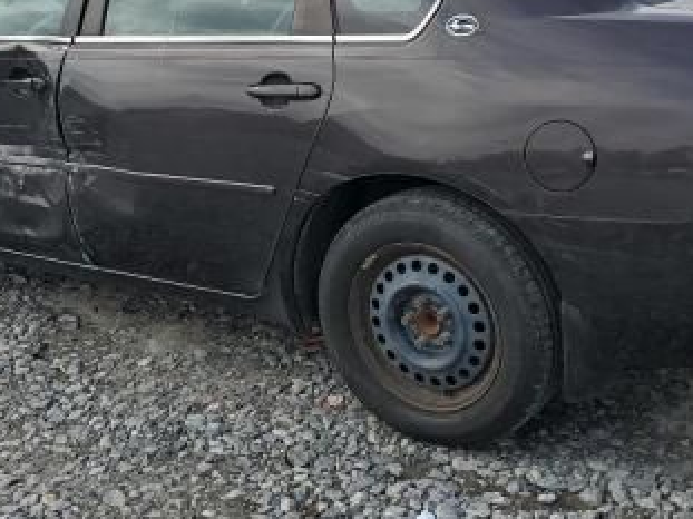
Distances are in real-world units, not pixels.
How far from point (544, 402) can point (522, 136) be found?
72 cm

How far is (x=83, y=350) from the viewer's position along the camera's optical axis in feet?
13.4

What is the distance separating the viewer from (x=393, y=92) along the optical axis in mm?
3058

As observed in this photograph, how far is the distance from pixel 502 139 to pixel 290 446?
112cm

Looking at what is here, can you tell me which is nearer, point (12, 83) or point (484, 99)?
point (484, 99)

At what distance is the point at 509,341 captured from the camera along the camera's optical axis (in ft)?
9.99

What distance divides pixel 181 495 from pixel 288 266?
71 centimetres

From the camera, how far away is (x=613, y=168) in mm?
2767

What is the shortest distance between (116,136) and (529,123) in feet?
4.49

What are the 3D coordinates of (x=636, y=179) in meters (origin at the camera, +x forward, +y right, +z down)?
(2.74, 0.68, -0.19)

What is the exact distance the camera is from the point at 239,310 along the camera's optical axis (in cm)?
360

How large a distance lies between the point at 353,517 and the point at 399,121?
3.35ft

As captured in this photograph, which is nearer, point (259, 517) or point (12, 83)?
point (259, 517)

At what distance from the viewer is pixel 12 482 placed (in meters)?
3.27

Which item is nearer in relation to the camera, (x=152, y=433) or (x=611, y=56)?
(x=611, y=56)

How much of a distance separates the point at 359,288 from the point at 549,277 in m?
0.56

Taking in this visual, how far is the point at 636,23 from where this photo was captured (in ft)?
9.25

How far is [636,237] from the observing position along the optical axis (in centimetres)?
279

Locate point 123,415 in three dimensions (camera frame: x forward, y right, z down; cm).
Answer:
(363, -68, 48)

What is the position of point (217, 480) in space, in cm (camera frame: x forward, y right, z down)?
(324, -35, 60)

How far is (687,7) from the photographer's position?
2940 millimetres
